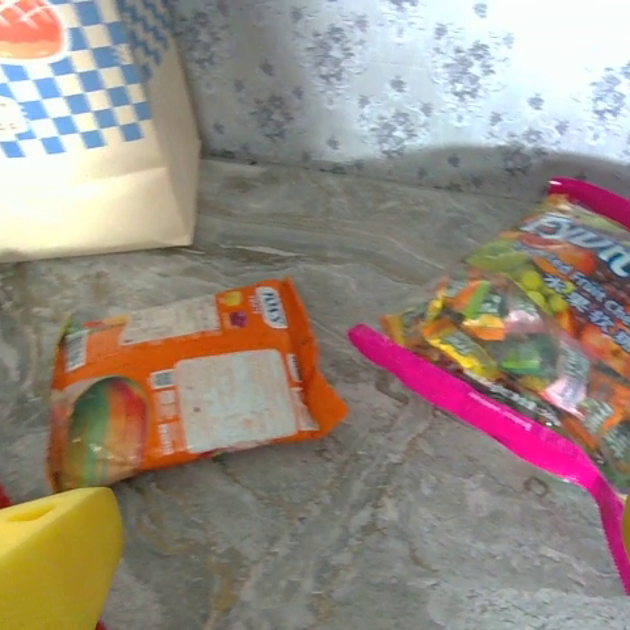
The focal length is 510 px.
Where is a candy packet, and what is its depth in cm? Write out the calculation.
Position in the image: (184, 381)
Endpoints: (52, 411), (317, 354)
Size in pixels = √((317 - 52)² + (411 - 354)²) = 271 px
Actual size ≈ 15.3 cm
Distance = focal length · actual size / size in pixels = 510 · 15.3 / 271 = 28.8 cm
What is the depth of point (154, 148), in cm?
34.3
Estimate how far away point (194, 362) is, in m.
0.30
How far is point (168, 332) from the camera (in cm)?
32.0
